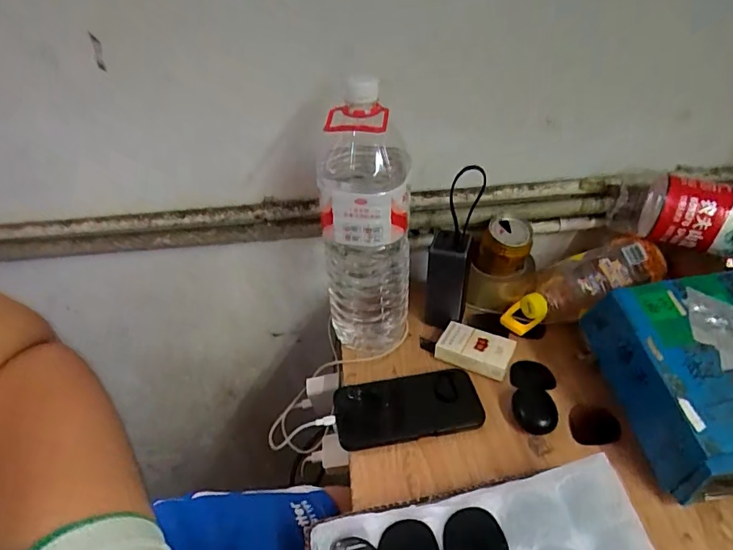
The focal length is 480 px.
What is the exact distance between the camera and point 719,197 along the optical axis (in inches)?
22.79

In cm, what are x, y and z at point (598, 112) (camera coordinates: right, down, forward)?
(33.2, -23.2, 69.3)

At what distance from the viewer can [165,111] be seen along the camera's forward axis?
24.42 inches

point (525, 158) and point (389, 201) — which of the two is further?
point (525, 158)

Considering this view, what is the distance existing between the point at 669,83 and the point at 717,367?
0.420 meters

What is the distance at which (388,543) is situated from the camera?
1.307 feet

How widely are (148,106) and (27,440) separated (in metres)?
0.484

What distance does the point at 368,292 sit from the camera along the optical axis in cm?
58.1

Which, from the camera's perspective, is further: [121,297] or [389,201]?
[121,297]

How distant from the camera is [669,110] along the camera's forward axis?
28.31 inches

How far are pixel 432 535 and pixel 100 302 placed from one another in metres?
0.583

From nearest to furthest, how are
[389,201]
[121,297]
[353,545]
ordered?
[353,545], [389,201], [121,297]

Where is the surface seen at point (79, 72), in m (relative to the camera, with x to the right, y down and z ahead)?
(-0.328, -0.231, 0.554)

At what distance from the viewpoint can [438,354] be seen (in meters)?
0.619

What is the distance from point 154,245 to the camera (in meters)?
0.653

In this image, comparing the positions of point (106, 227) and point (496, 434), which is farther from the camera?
point (106, 227)

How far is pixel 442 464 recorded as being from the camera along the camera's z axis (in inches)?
20.49

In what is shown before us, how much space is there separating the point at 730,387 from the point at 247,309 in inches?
24.54

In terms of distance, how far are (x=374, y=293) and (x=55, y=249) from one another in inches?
17.09

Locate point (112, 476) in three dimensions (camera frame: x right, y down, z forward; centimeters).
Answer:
(-14.2, 11.3, 26.9)

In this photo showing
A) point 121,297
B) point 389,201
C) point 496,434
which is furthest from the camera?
point 121,297

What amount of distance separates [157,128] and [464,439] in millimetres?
548

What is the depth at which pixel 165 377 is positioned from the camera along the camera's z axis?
860 mm
